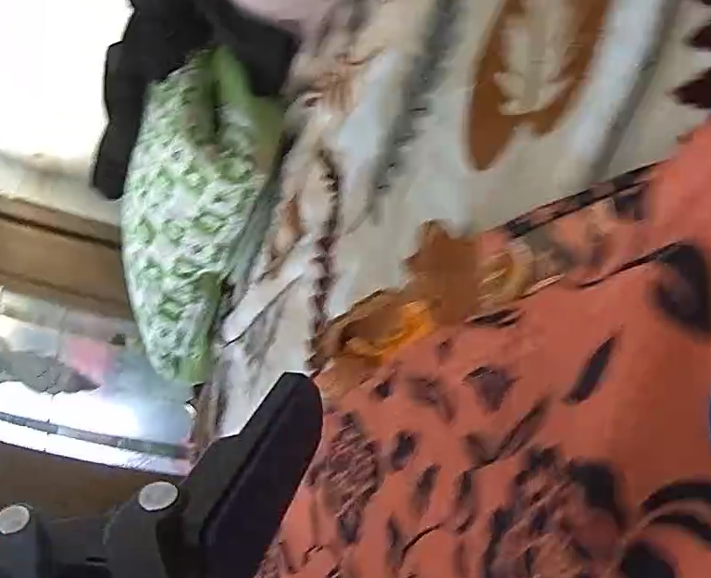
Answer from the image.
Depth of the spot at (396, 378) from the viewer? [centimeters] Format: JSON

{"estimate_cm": 26.3}

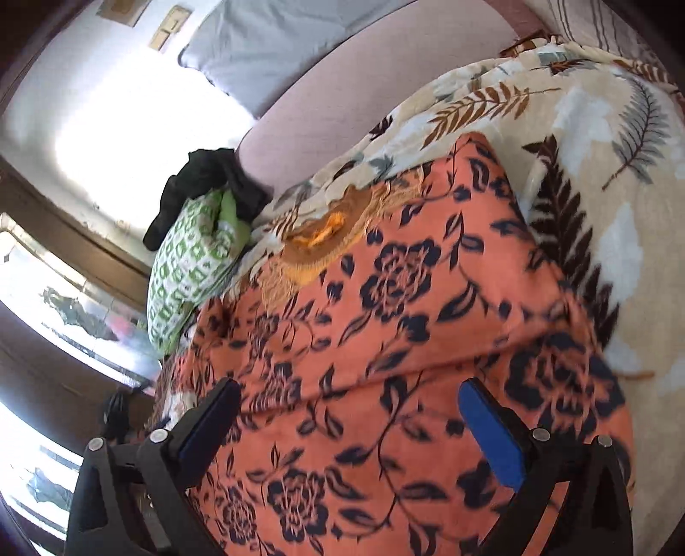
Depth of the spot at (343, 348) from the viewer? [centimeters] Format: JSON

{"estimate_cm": 20.8}

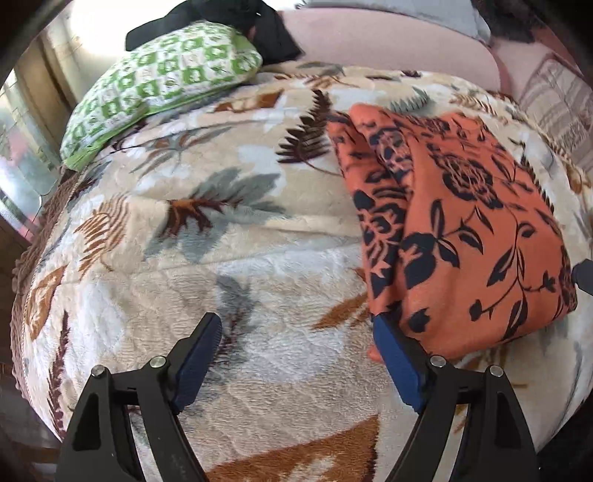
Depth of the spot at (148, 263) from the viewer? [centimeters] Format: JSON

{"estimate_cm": 18.3}

